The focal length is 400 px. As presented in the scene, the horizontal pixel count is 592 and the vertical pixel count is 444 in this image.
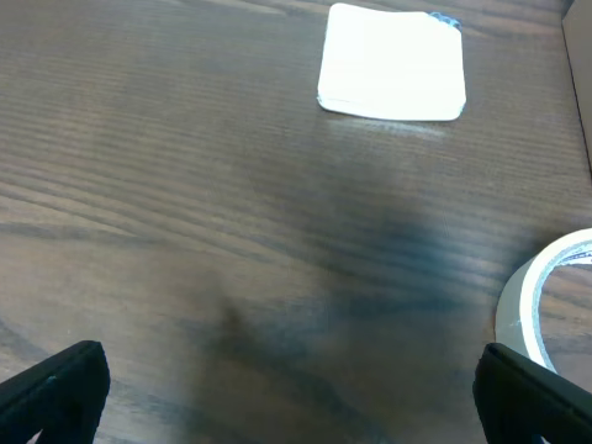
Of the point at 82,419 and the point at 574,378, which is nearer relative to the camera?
the point at 82,419

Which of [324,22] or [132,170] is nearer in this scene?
[132,170]

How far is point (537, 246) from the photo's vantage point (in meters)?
0.189

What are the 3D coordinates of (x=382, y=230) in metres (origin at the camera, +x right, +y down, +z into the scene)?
(0.042, 0.004, 0.196)

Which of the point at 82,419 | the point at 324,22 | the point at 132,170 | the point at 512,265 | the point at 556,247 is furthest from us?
the point at 324,22

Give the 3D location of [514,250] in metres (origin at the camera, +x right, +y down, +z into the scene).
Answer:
(0.103, 0.014, 0.189)

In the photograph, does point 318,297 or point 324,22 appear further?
point 324,22

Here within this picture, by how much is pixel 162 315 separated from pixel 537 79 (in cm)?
24.6

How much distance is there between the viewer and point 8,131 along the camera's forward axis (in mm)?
233

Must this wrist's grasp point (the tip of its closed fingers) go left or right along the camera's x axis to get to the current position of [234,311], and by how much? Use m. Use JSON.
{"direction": "left", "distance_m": 0.025}

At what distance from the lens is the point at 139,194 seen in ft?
0.689

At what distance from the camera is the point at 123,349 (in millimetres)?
173

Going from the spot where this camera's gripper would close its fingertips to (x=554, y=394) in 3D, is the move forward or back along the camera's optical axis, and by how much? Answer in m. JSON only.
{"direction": "back", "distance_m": 0.026}

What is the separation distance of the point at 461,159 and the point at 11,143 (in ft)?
0.835

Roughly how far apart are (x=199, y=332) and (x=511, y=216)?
0.158 meters

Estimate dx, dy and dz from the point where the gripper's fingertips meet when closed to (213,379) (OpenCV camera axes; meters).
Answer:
(-0.032, 0.032, 0.072)

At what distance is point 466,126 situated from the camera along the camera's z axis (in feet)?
0.731

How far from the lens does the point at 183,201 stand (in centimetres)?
20.7

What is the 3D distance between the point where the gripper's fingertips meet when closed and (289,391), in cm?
7.7

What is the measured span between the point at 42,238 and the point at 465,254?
0.684ft

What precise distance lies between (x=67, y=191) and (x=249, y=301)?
0.389ft

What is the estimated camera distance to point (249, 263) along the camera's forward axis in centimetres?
19.0

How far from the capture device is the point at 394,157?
215mm

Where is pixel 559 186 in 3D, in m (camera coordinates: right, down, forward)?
(0.133, -0.018, 0.204)

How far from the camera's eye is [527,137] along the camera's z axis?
21.8 centimetres

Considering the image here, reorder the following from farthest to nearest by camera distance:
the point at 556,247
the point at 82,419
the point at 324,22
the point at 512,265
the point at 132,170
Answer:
1. the point at 324,22
2. the point at 132,170
3. the point at 512,265
4. the point at 556,247
5. the point at 82,419
